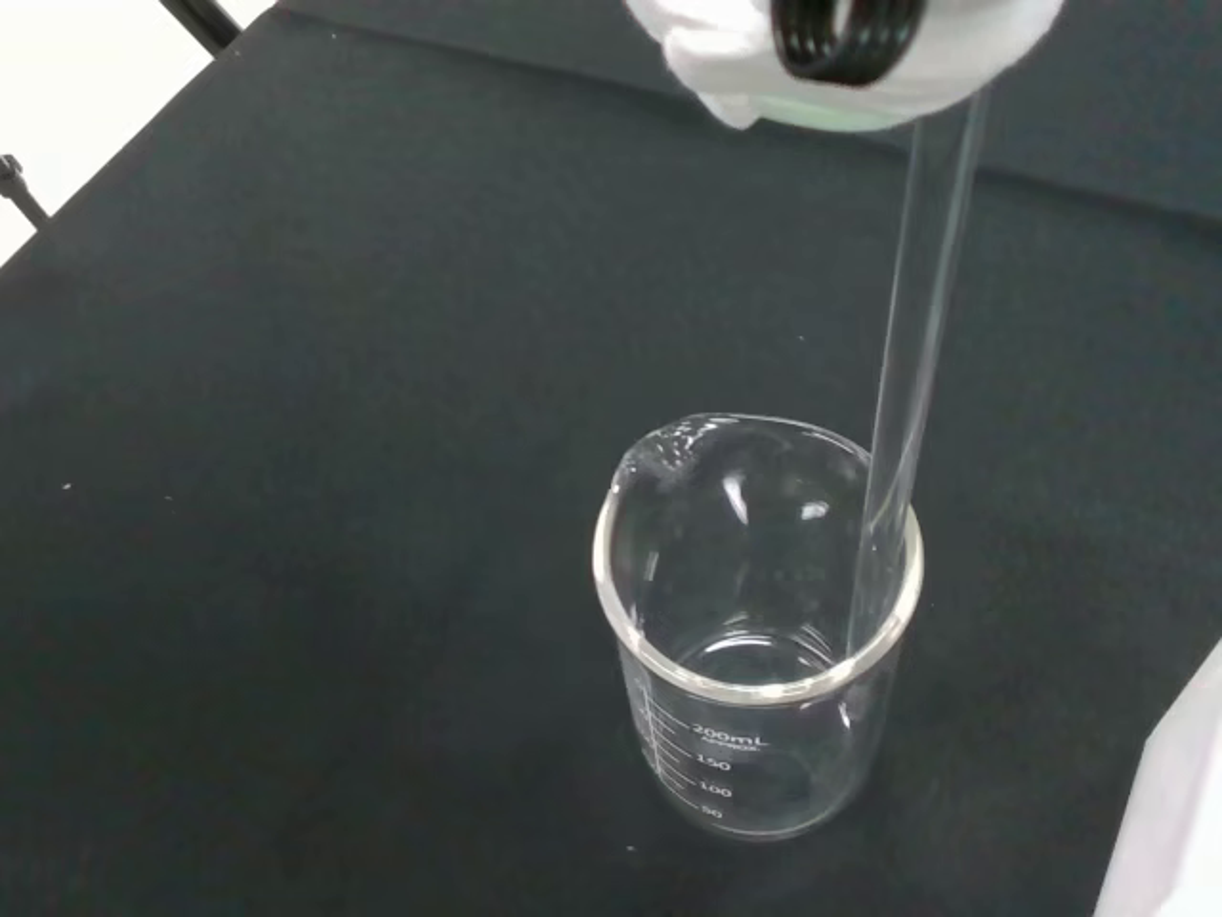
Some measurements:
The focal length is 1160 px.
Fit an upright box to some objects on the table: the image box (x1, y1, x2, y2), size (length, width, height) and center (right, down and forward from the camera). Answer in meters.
- clear glass beaker: [594, 415, 924, 841]; [0.068, 0.065, 0.095]; [0.035, 0.046, 0.281] m

